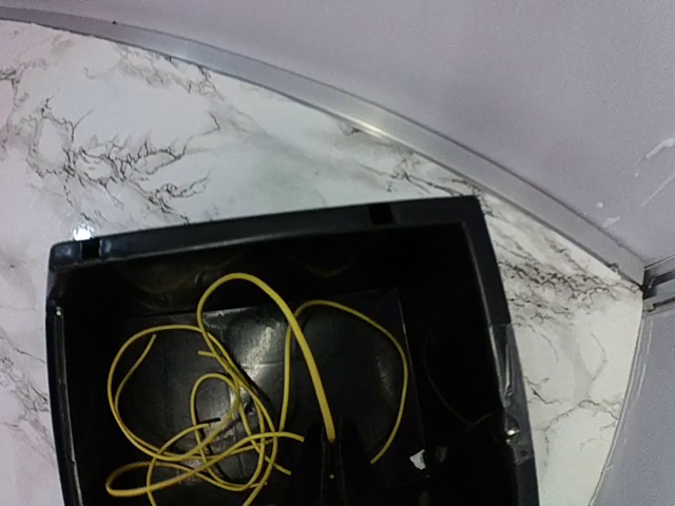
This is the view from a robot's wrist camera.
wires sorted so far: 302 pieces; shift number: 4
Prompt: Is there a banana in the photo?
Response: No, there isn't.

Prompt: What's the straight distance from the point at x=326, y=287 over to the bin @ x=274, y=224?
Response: ~0.058 m

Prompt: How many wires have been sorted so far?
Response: 302 pieces

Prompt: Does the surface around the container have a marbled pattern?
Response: Yes, it is pale with dark, marble-like veins.

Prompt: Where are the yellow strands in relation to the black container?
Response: The yellow strands are inside the black container.

